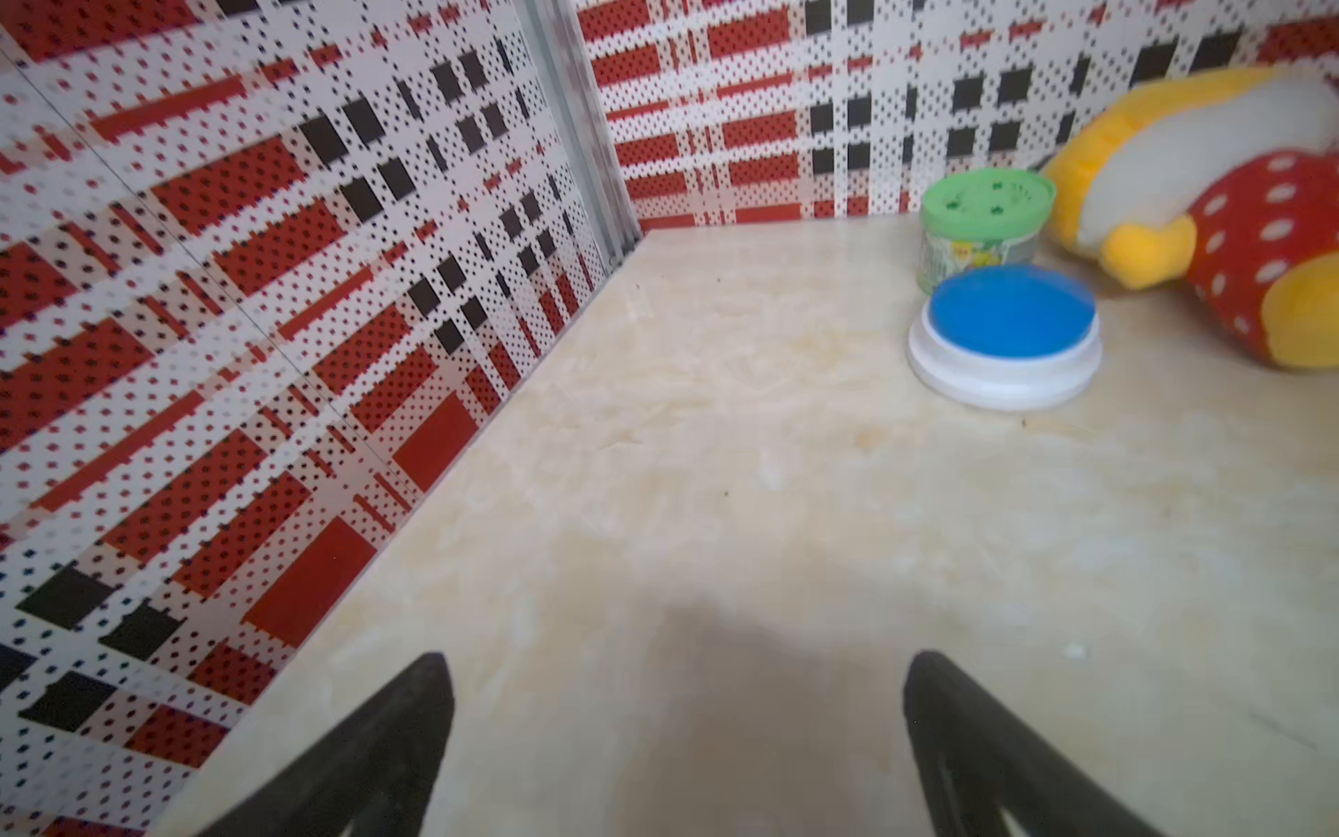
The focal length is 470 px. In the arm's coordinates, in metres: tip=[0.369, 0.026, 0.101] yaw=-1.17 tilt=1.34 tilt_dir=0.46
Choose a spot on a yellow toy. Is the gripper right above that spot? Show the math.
Yellow toy: pixel (1197, 178)
Where the gripper would land: (743, 805)
Error right in the image ≈ 0.258 m
Error up in the image ≈ 0.208 m
Image right, in the arm's axes = (cos(yaw), sin(yaw)) = (cos(-1.17), sin(-1.17)) = (0.390, -0.921)
Image up, in the arm's axes = (-sin(yaw), cos(yaw)) = (0.921, 0.390)
Move = error right * image right + error up * image up = 0.258 * (0.390, -0.921) + 0.208 * (0.921, 0.390) = (0.292, -0.156) m
Goal = tip + move = (0.369, 0.026) + (0.292, -0.156) = (0.661, -0.130) m
Distance to move = sqrt(0.292^2 + (-0.156)^2) = 0.331 m
Lined up (within 0.02 m)? 0.331 >= 0.02, so no
